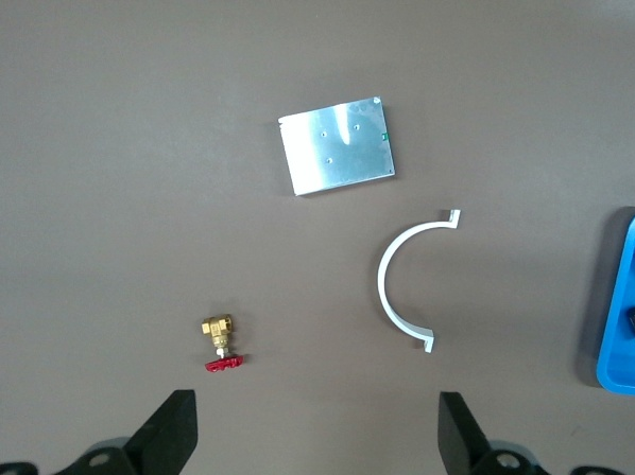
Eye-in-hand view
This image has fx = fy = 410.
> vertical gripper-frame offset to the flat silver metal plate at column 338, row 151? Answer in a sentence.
To bring the jaws onto the flat silver metal plate vertically in the wrist view, the gripper should travel 0.167 m up.
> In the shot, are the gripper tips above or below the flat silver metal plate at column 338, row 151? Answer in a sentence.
The gripper tips appear below the flat silver metal plate at column 338, row 151 in the shot.
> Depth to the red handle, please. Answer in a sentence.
The z-distance from the camera to the red handle is 0.570 m.
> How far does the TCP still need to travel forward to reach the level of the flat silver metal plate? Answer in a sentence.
Projected onto the approach axis, the distance from the fingertips to the flat silver metal plate comes to 0.370 m.
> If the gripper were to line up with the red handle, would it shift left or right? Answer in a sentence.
Aligning the TCP with the red handle requires a shift to the left.
